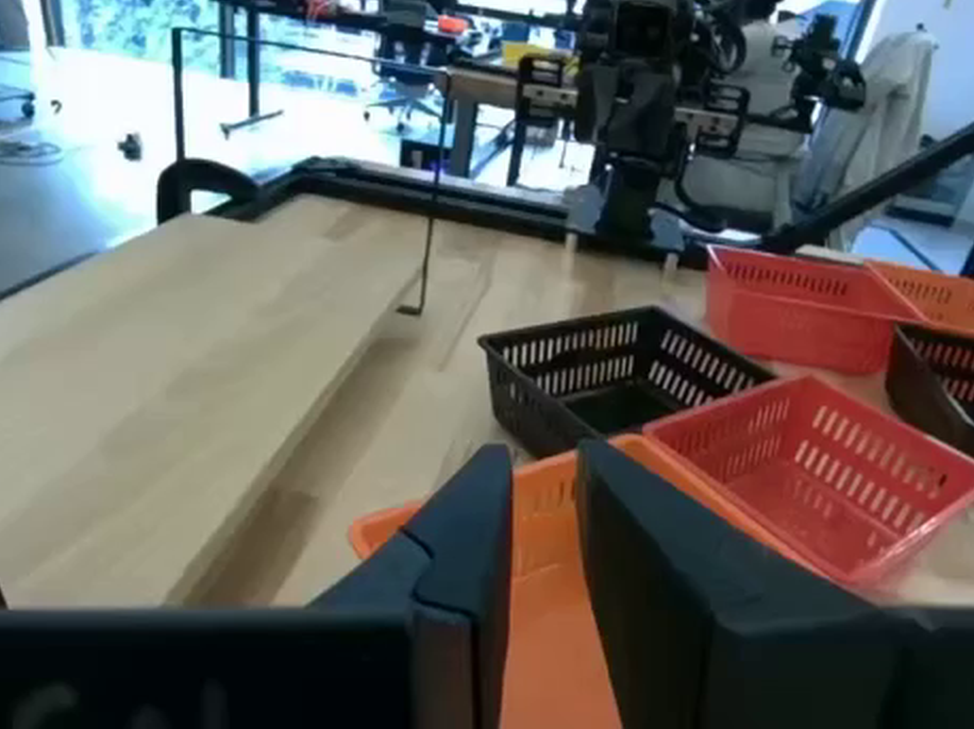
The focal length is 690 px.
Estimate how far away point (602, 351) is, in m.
0.487
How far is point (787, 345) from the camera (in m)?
0.564
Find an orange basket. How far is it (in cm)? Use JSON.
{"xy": [966, 311], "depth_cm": 62.1}
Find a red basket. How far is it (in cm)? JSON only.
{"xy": [804, 313], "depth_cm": 54.9}
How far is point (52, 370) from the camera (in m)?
0.338
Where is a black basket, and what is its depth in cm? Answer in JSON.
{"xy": [596, 375], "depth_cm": 49.0}
